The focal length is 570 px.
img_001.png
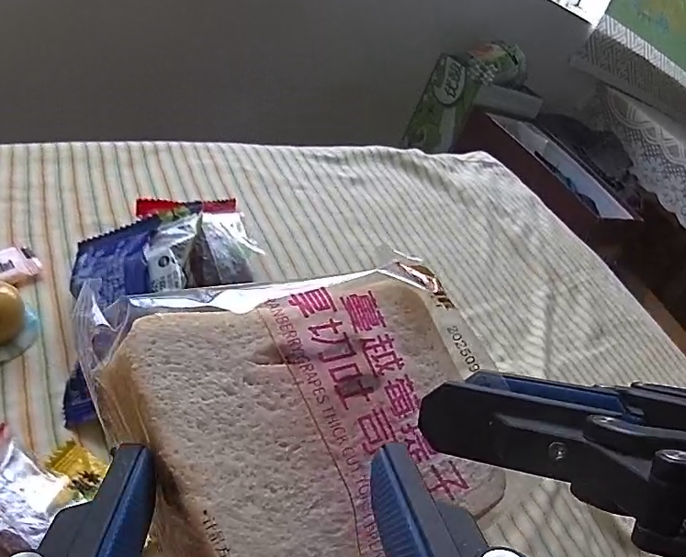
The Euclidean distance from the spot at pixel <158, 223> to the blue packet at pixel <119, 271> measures 1.5 in.
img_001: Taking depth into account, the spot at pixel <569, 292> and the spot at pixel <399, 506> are 13.8 in apart.
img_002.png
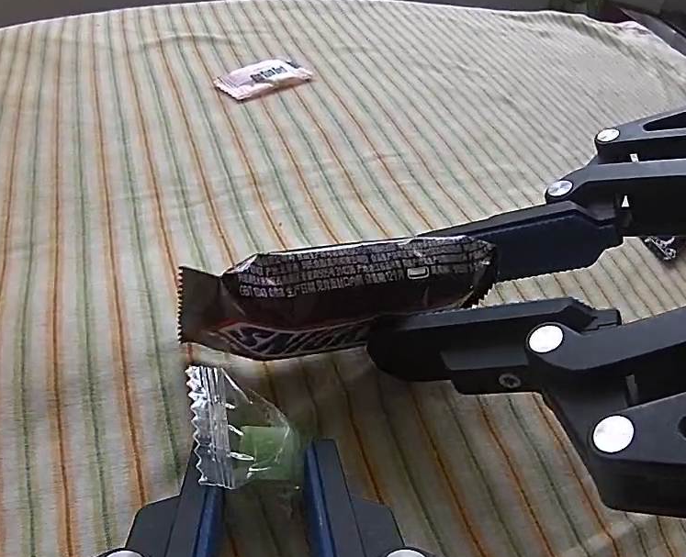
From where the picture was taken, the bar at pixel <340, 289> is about 5.1 in away.
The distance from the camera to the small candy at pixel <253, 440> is 4.6 in.
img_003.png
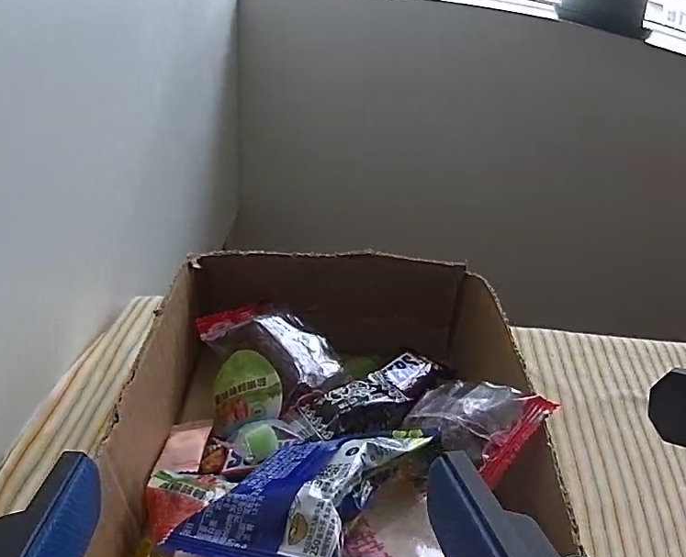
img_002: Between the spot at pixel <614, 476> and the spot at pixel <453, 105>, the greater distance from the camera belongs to the spot at pixel <453, 105>.
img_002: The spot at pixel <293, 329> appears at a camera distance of 5.1 in.
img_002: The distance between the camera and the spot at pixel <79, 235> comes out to 6.7 in.
